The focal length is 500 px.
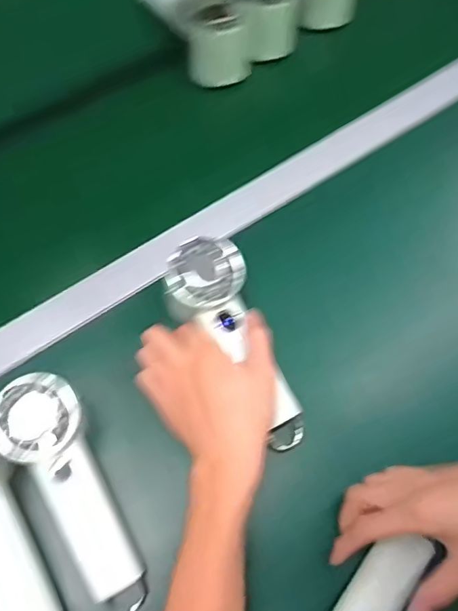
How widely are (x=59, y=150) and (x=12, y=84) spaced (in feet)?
0.334

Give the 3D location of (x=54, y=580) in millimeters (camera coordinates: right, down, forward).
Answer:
(-138, 217, 367)

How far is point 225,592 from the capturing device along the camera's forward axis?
12.61 inches

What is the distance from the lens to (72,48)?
75.1 cm

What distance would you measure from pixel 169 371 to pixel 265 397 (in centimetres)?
8.2

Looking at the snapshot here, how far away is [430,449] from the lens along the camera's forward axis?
677 millimetres

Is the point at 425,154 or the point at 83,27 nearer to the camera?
the point at 425,154

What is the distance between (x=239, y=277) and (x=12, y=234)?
0.452 m

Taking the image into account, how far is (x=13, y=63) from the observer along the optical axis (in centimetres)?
73.4

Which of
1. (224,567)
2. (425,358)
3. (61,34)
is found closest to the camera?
(224,567)

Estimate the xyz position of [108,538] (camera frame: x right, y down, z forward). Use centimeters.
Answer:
(-9.5, 18.2, 36.8)

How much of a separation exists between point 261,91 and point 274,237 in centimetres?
19.2

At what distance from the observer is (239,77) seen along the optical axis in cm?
61.2

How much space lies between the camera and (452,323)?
25.08 inches

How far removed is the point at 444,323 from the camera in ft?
2.118

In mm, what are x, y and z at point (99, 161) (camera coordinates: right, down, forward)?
(-195, -210, 778)

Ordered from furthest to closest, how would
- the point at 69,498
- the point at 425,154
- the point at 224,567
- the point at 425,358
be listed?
the point at 425,358 > the point at 425,154 > the point at 69,498 > the point at 224,567

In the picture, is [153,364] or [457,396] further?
[457,396]

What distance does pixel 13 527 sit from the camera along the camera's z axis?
35.9 cm

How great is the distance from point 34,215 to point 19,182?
5.0cm

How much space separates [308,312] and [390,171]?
0.227m

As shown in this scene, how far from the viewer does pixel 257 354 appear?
41.3 cm
